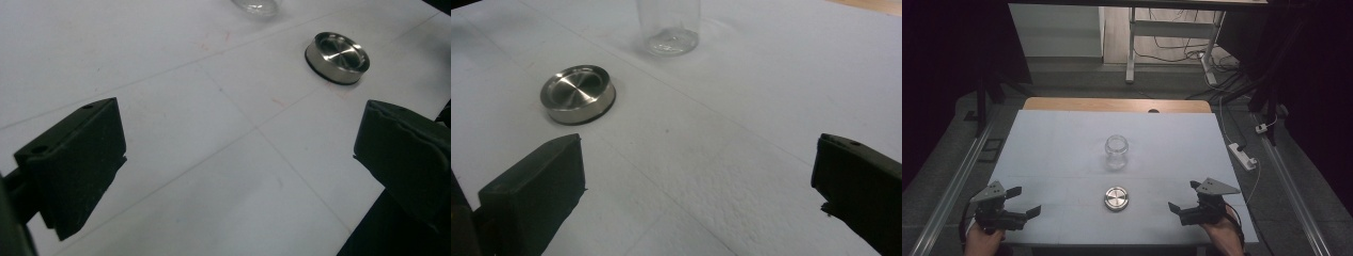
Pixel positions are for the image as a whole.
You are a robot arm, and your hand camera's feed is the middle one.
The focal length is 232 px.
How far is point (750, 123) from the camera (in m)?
0.21
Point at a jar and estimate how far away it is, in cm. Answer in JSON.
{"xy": [668, 26], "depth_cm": 27.1}
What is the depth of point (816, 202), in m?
0.16
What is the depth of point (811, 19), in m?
0.33
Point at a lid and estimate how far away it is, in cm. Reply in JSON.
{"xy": [577, 93], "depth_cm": 22.9}
